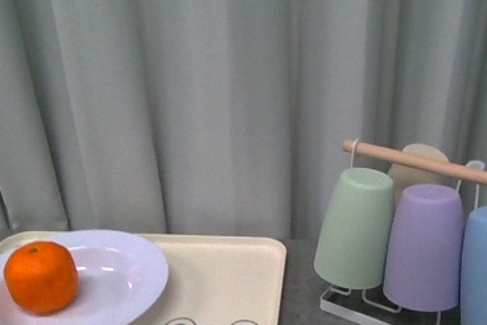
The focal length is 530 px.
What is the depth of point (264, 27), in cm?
60.5
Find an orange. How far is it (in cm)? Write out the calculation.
Pixel: (38, 274)
Edge pixels: (25, 244), (58, 309)
Apparent span = sqrt((58 - 25)^2 + (309 - 244)^2) = 73 px
Actual span ≈ 8.0 cm
Distance = focal length * actual span / apparent span = 530 * 8.0 / 73 = 58.1 cm
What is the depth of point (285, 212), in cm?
73.7
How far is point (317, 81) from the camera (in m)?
0.652
